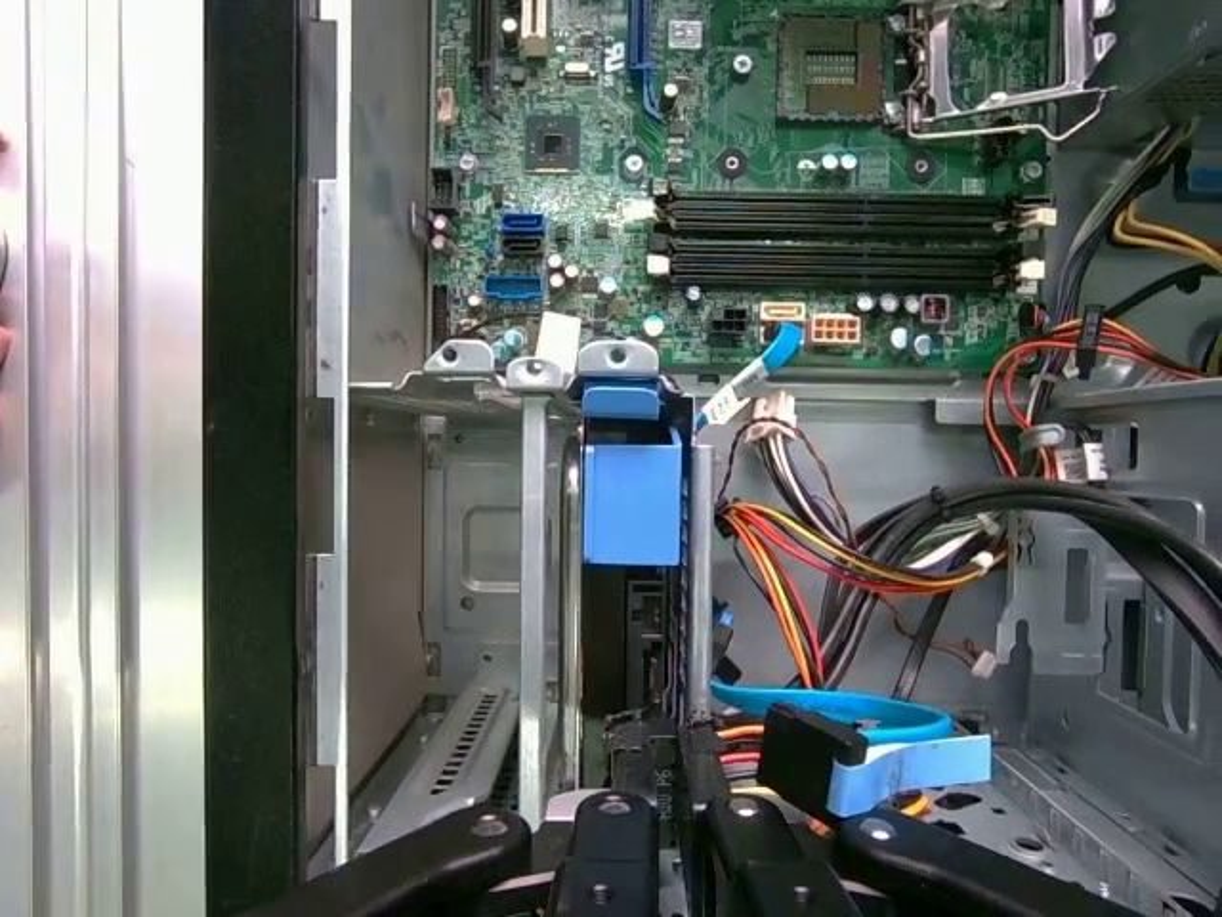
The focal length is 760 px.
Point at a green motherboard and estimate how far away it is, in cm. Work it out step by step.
Position in the image: (604, 109)
Opposite edges: (434, 179), (1043, 187)
Apparent size = √((1043 - 434)² + (187 - 179)²) = 609 px
Actual size ≈ 24.2 cm
Depth = focal length · actual size / apparent size = 760 · 24.2 / 609 = 30.2 cm
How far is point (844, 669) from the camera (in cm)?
25.5
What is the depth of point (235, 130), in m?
0.148
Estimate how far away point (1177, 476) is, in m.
0.229
